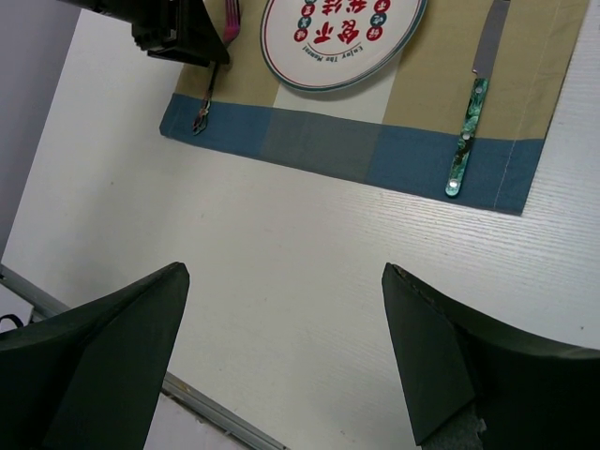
Measured point to point, the placemat at (319, 141) and the surface at (303, 94) are 6.6 cm apart.
Measured from the camera, the farther of the surface at (552, 240) and the placemat at (319, 141) is the placemat at (319, 141).
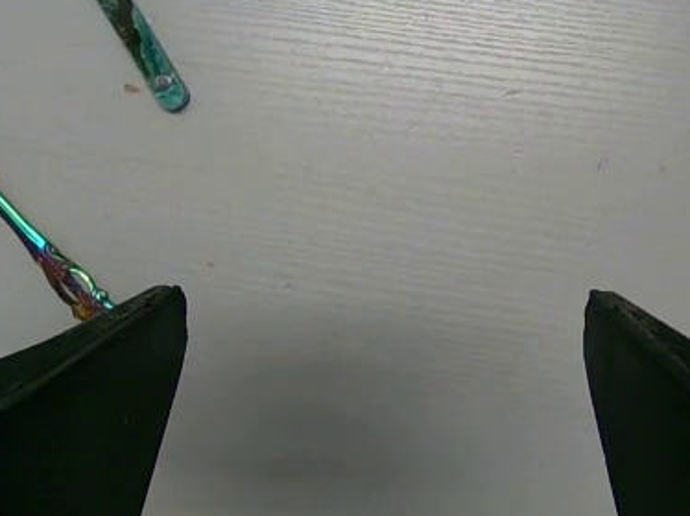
Measured point to point, the surface at (578, 332) and the surface at (556, 107) are 9.8 cm apart.
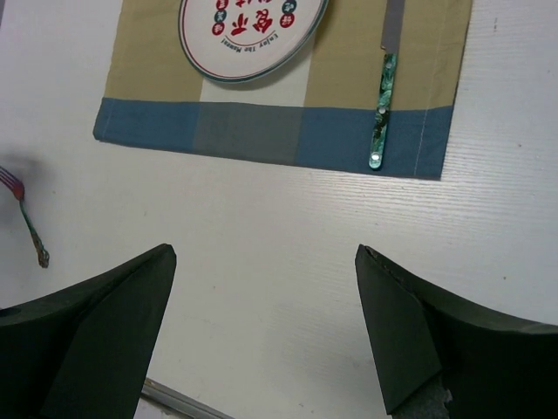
Measured point to point, the fork at (26, 218) and the plate at (248, 35) are 47.1 cm apart.
